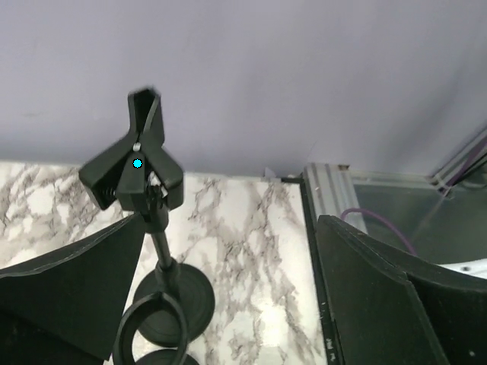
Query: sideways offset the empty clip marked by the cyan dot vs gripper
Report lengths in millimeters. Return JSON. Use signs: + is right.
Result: {"right_mm": -51}
